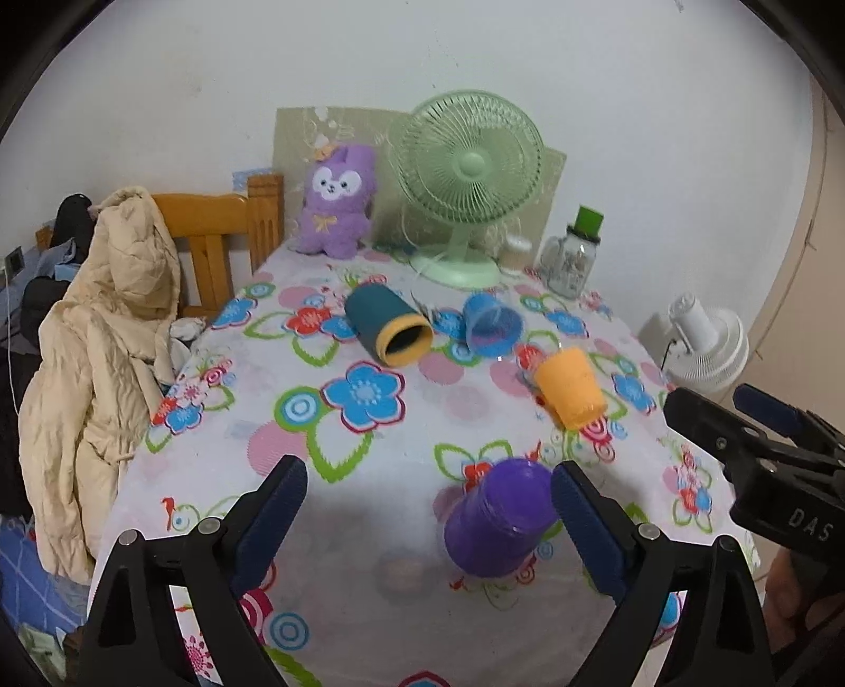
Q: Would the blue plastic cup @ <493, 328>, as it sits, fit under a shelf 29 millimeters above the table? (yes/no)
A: No
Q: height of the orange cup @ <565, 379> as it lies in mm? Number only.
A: 64
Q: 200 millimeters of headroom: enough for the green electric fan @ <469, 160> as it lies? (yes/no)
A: No
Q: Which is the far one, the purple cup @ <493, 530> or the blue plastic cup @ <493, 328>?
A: blue plastic cup
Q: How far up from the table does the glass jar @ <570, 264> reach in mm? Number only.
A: 129
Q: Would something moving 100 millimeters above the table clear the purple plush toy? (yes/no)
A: No
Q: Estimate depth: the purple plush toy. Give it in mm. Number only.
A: 493
